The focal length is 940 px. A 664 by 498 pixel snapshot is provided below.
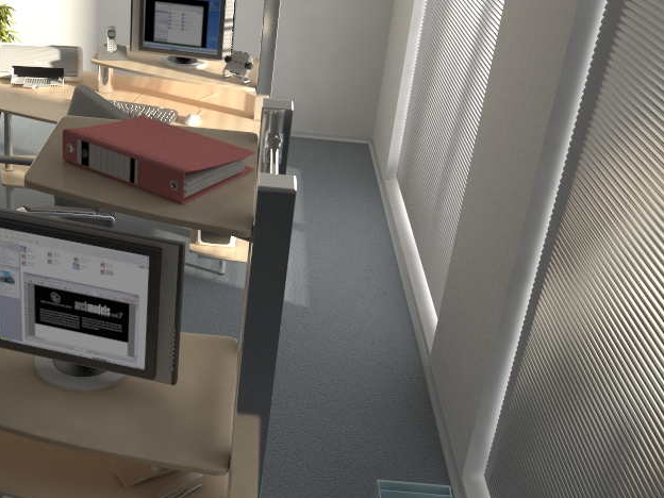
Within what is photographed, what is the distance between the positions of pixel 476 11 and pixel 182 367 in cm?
246

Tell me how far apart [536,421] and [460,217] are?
3.77 feet

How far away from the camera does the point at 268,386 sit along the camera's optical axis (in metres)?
1.95

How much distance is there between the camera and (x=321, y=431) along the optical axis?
12.0ft

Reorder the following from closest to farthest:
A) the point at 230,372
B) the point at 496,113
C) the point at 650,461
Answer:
the point at 650,461
the point at 230,372
the point at 496,113

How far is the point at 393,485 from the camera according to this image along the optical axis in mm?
3165

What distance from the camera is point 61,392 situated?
87.1 inches

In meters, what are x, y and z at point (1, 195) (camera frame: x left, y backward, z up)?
(1.86, -5.19, 0.30)

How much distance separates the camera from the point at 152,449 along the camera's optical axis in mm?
2073

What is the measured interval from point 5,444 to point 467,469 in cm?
178

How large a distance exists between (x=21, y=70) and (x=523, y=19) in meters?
2.71

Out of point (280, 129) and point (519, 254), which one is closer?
point (280, 129)

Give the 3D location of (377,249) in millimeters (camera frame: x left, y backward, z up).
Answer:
(-243, -5170, -3)

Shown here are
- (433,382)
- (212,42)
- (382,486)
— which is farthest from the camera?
(212,42)

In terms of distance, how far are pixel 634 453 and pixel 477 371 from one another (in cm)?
117

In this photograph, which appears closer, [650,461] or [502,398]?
[650,461]

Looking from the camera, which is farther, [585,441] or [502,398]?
[502,398]

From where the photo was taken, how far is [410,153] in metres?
5.51

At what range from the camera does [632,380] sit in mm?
2282

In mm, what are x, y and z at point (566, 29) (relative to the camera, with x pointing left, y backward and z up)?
(-669, -2782, 629)

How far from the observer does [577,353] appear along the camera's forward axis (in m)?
2.64

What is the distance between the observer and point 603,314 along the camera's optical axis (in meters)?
2.49

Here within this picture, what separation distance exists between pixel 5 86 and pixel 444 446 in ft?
9.07
